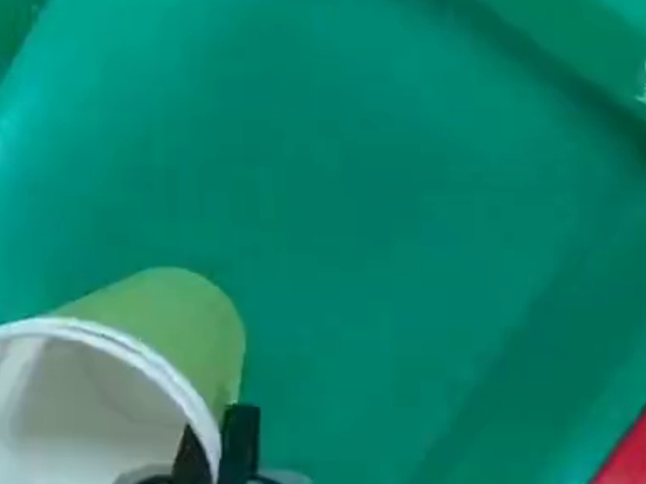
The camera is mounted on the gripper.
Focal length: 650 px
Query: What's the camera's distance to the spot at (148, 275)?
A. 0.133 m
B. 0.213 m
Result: B
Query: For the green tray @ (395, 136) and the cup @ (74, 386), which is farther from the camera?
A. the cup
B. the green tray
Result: B
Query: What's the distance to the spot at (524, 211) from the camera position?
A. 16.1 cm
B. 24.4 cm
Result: B
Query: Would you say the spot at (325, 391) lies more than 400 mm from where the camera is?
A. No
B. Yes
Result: A
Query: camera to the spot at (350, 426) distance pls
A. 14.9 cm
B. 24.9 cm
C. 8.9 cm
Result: B
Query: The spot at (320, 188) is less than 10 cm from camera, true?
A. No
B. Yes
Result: A
